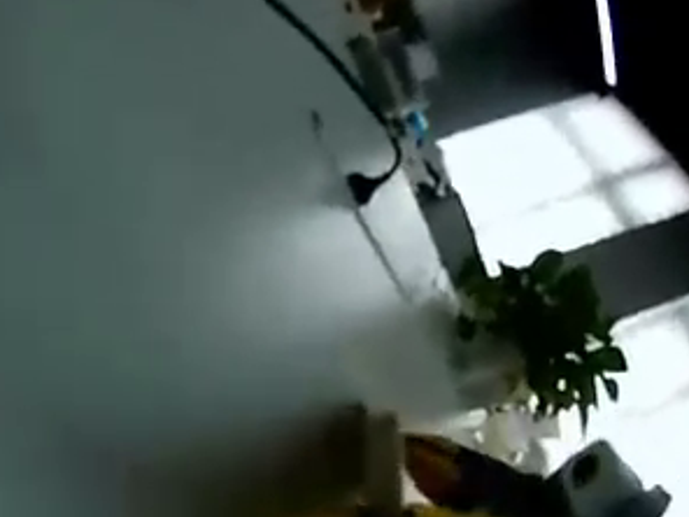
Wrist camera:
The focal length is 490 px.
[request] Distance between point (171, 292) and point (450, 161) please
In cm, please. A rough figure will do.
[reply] About 420 centimeters, straight-line.
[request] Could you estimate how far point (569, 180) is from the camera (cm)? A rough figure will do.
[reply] I'd estimate 354 centimeters.
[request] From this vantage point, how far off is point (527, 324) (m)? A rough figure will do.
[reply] Depth: 1.01 meters.
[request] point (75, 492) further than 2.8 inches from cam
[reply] yes
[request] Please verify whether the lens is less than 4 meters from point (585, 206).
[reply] yes
